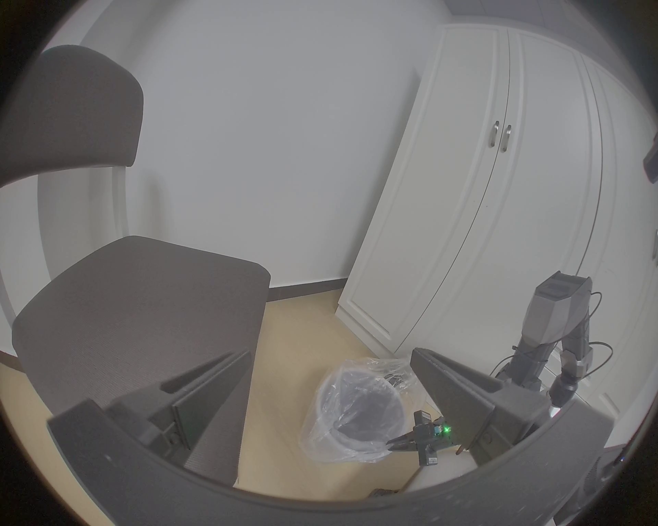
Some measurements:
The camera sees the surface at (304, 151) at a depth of 0.634 metres.
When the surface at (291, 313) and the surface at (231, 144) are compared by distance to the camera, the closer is the surface at (231, 144).
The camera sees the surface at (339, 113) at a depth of 0.617 metres.
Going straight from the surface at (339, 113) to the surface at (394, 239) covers 0.599 metres.
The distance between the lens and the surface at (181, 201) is 0.454 metres.
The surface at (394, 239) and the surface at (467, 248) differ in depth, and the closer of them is the surface at (467, 248).
